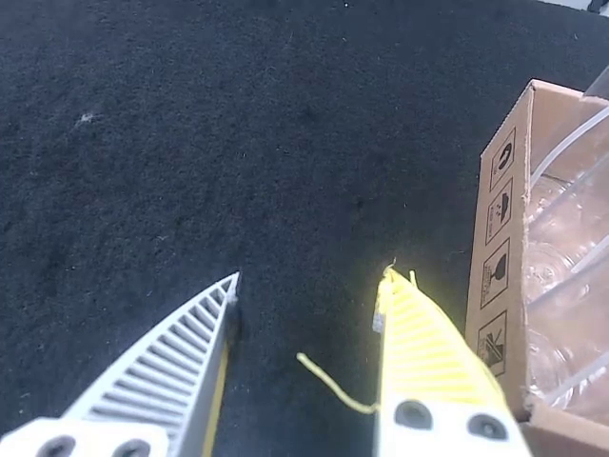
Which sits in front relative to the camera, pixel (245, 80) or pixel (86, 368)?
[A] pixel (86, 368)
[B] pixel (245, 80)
A
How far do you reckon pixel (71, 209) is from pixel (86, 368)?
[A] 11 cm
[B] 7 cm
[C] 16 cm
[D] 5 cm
B
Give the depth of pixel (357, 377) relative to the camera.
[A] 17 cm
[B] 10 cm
A
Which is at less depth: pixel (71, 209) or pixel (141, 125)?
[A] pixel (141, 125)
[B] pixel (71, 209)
B
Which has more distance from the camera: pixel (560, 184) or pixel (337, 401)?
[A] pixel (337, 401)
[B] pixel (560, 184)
B
